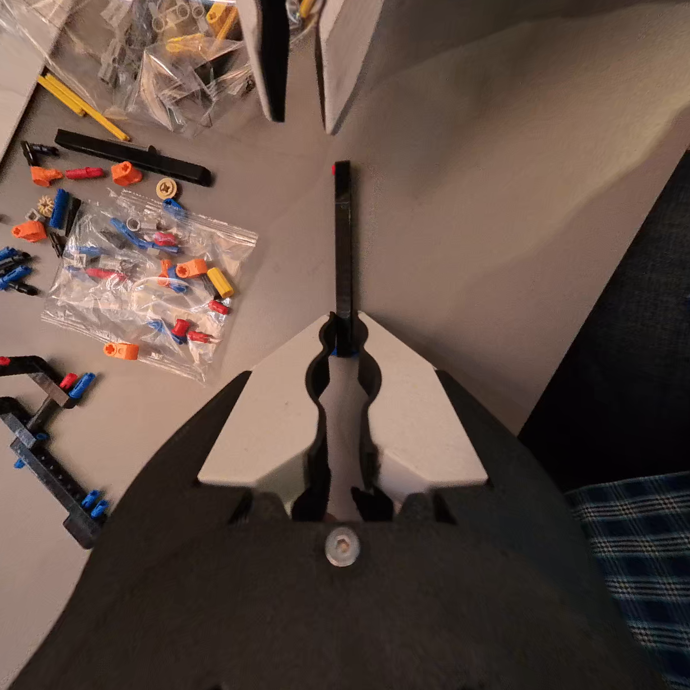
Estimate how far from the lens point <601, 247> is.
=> 5 in.
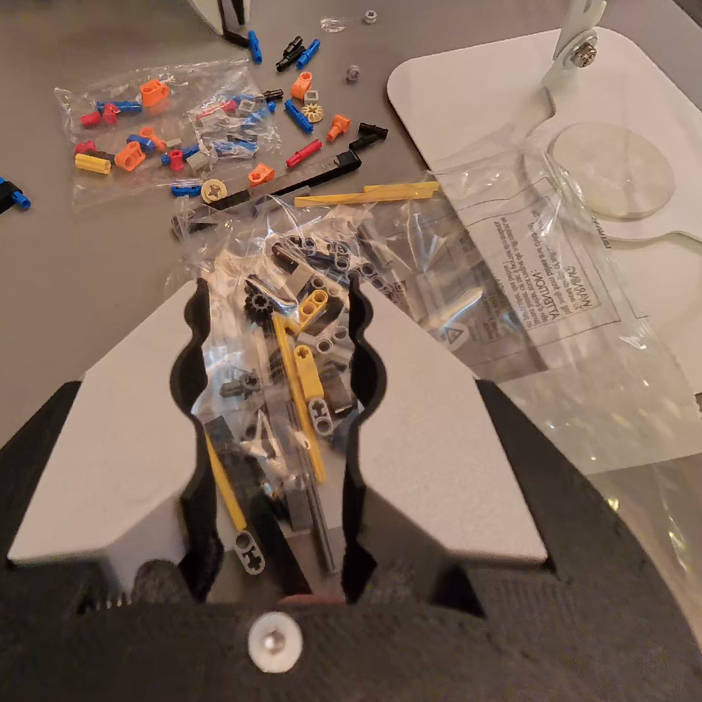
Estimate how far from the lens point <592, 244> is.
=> 8 in.
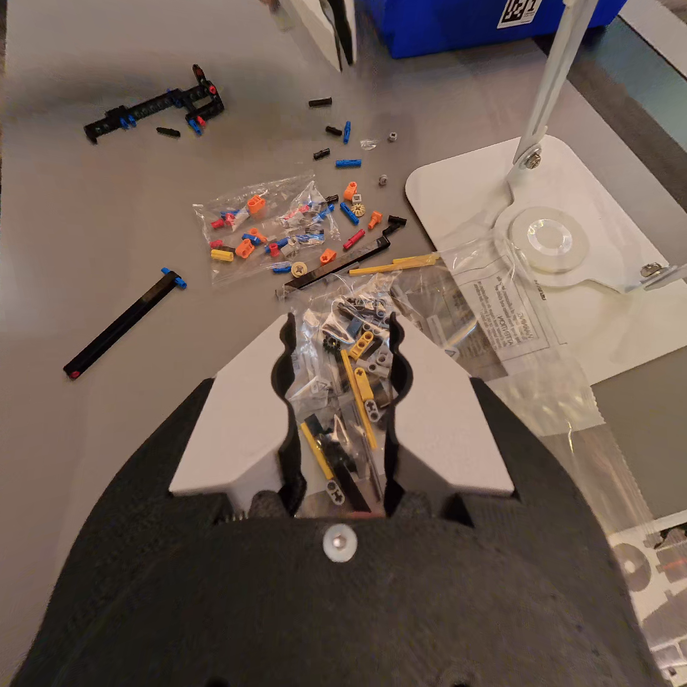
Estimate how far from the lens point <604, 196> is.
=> 10 in.
